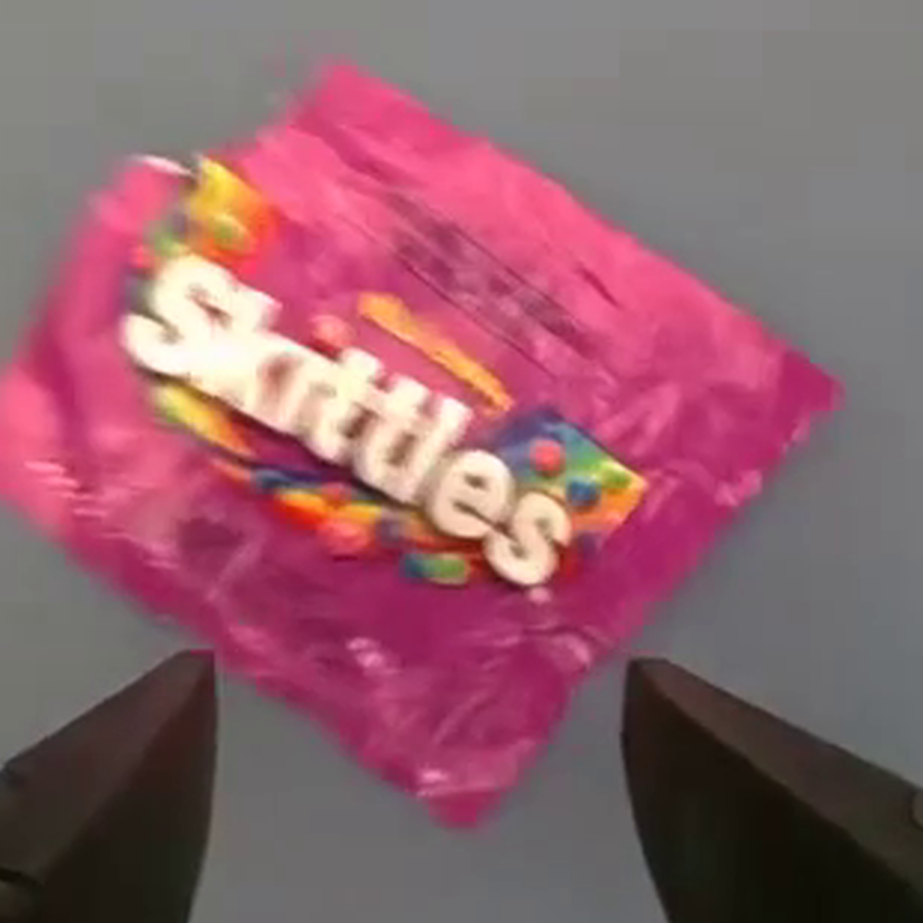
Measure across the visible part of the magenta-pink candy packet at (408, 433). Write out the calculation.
Actual span ≈ 8.9 cm
Opposite edges: (91, 207), (651, 607)
Apparent span = √((651 − 91)² + (607 − 207)²) = 688 px
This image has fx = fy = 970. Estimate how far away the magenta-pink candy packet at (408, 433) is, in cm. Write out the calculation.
Depth = focal length × actual span / apparent span = 970 × 8.9 / 688 = 12.5 cm
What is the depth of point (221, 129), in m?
0.125
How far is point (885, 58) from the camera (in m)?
0.117
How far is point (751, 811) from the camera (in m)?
0.080
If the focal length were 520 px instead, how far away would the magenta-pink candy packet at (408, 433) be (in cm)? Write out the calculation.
Depth = focal length × actual span / apparent span = 520 × 8.9 / 688 = 6.7 cm
